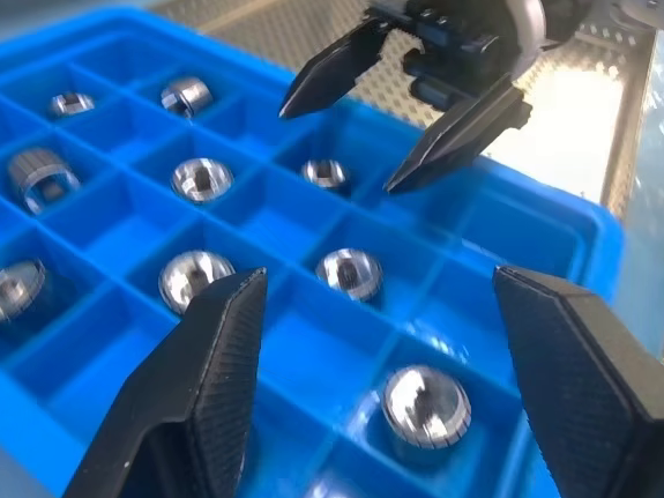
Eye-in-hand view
The z-distance from the camera to pixel x=51, y=304 is 20.0 cm.
The camera's distance to pixel x=289, y=151 comes out to 27.1 cm.
The distance from the camera to pixel x=202, y=58 is 29.9 cm.
From pixel x=51, y=304 to pixel x=289, y=151 it is 14.7 cm.
Along the camera's viewing axis, pixel x=543, y=87 is 43.8 cm out.
Measured from the camera, pixel x=362, y=261 is 22.9 cm away.
Of the two, pixel x=44, y=446 and pixel x=267, y=134, the farther is pixel x=267, y=134.
